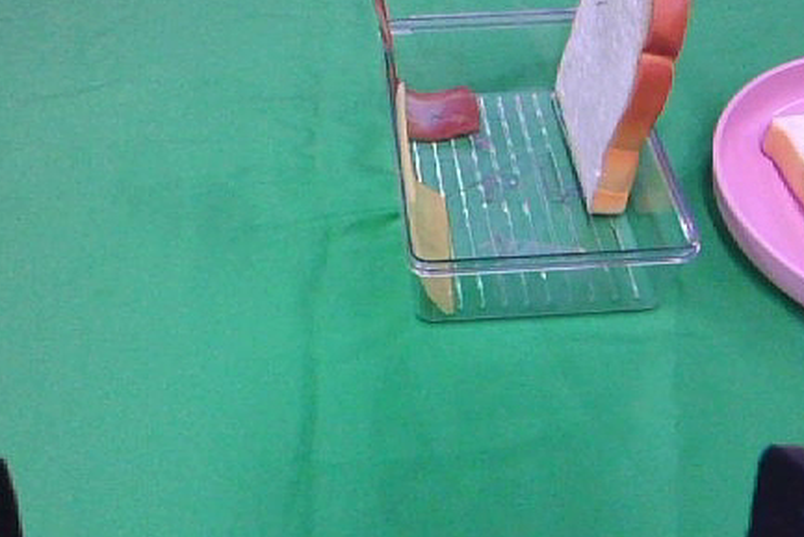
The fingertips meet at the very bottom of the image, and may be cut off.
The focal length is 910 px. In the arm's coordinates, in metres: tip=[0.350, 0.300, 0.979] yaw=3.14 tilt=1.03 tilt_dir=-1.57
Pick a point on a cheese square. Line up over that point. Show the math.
Cheese square: pixel (433, 235)
Spot straight below the gripper: below the image
Offset right in the image ≈ 0.031 m
Offset up in the image ≈ 0.255 m
Image right, in the arm's axes = (cos(yaw), sin(yaw)) = (cos(3.14), sin(3.14)) = (-1.000, 0.002)
Image up, in the arm's axes = (-sin(yaw), cos(yaw)) = (-0.002, -1.000)
Move = offset right × image right + offset up × image up = 0.031 × (-1.000, 0.002) + 0.255 × (-0.002, -1.000) = (-0.032, -0.255) m
Goal = tip + move = (0.350, 0.300) + (-0.032, -0.255) = (0.318, 0.045) m
Distance to move = √((-0.032)² + (-0.255)²) = 0.257 m
Lined up before moving (within 0.02 m)? 0.257 ≥ 0.02, so no
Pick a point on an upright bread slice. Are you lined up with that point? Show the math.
Upright bread slice: pixel (626, 45)
Spot straight below the gripper: below the image
Offset right in the image ≈ 0.118 m
Offset up in the image ≈ 0.301 m
Image right, in the arm's axes = (cos(yaw), sin(yaw)) = (cos(3.14), sin(3.14)) = (-1.000, 0.002)
Image up, in the arm's axes = (-sin(yaw), cos(yaw)) = (-0.002, -1.000)
Move = offset right × image right + offset up × image up = 0.118 × (-1.000, 0.002) + 0.301 × (-0.002, -1.000) = (-0.119, -0.301) m
Goal = tip + move = (0.350, 0.300) + (-0.119, -0.301) = (0.231, -0.001) m
Distance to move = √((-0.119)² + (-0.301)²) = 0.324 m
Lined up (within 0.02 m)? 0.324 ≥ 0.02, so no
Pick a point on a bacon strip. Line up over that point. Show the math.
Bacon strip: pixel (440, 112)
Spot straight below the gripper: below the image
Offset right in the image ≈ 0.038 m
Offset up in the image ≈ 0.350 m
Image right, in the arm's axes = (cos(yaw), sin(yaw)) = (cos(3.14), sin(3.14)) = (-1.000, 0.002)
Image up, in the arm's axes = (-sin(yaw), cos(yaw)) = (-0.002, -1.000)
Move = offset right × image right + offset up × image up = 0.038 × (-1.000, 0.002) + 0.350 × (-0.002, -1.000) = (-0.039, -0.350) m
Goal = tip + move = (0.350, 0.300) + (-0.039, -0.350) = (0.311, -0.050) m
Distance to move = √((-0.039)² + (-0.350)²) = 0.352 m
Lined up before moving (within 0.02 m)? 0.352 ≥ 0.02, so no
